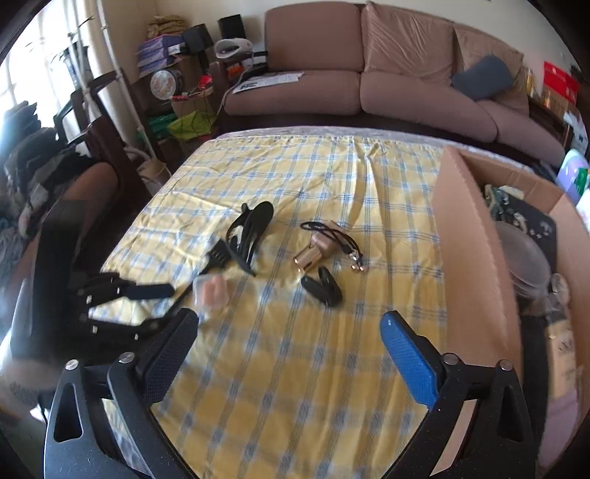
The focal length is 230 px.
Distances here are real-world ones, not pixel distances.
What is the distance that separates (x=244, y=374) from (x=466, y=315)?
0.581ft

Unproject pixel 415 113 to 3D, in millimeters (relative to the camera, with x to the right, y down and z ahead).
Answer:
(476, -498, 661)

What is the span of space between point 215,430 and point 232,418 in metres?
0.021

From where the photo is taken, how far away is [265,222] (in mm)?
249

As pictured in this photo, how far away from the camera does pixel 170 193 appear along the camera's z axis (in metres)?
0.337

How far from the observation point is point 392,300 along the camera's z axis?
0.593 feet

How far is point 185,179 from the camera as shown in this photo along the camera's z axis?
358mm

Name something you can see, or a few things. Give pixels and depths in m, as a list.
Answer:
- open cardboard box (476, 258): 0.119 m
- brown sofa (369, 85): 0.715 m
- brush (210, 265): 0.228 m

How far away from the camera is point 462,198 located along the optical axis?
0.149 m

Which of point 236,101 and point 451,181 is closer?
point 451,181

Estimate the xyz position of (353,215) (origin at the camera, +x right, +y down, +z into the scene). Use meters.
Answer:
(0.072, -0.033, 0.249)

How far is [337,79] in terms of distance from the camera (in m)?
0.772

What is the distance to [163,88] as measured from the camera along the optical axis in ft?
3.580

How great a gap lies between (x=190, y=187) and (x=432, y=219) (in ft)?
1.169

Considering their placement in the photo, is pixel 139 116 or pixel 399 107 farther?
pixel 139 116

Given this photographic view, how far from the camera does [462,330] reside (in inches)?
4.82

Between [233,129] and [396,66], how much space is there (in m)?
0.936

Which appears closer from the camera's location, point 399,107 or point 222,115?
point 399,107
